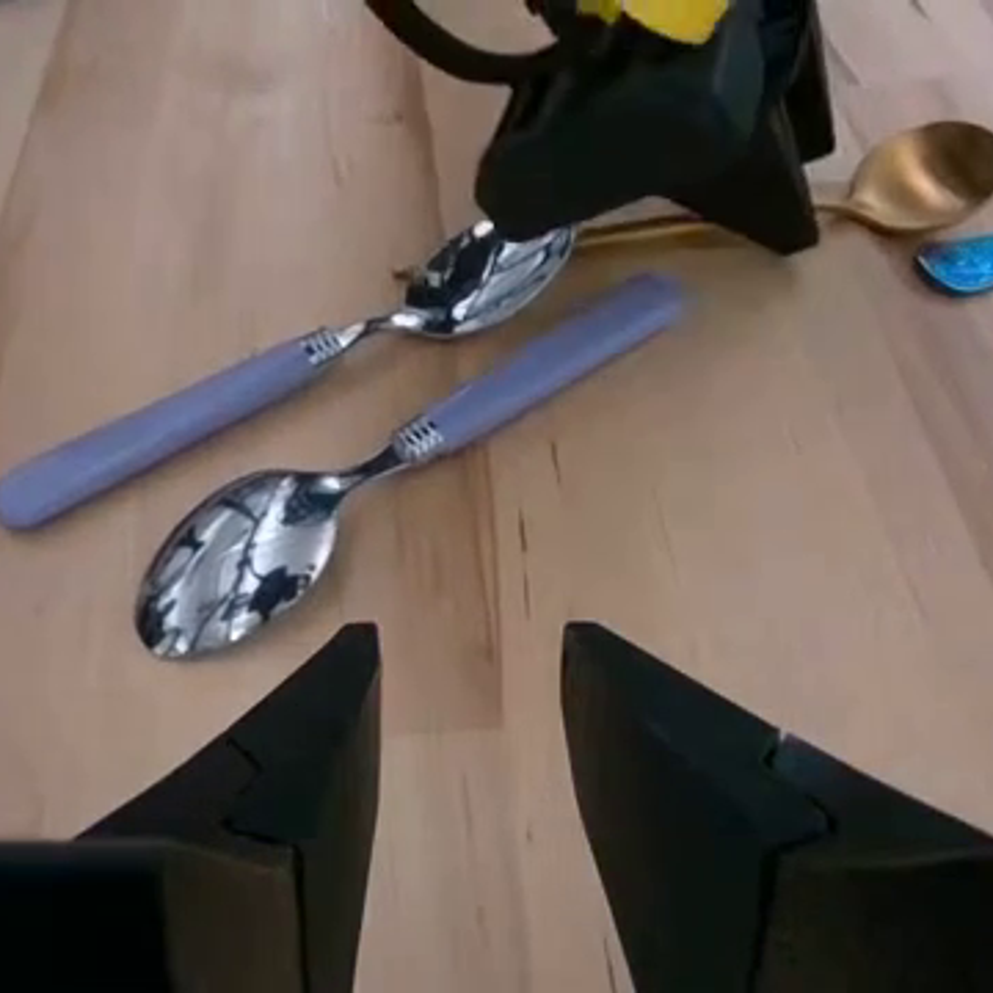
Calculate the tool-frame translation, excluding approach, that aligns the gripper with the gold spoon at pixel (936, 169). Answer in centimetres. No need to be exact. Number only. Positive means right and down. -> [14, -6]
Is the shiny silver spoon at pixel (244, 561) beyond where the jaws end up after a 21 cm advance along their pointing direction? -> no
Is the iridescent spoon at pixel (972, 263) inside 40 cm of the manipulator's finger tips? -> yes
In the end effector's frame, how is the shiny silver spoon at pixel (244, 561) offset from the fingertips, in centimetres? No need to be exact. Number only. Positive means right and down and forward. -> [-5, 3, 9]
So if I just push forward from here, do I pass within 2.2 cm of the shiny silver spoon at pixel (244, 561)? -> no
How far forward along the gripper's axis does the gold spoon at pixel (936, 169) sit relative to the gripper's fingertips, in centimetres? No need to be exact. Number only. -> 18
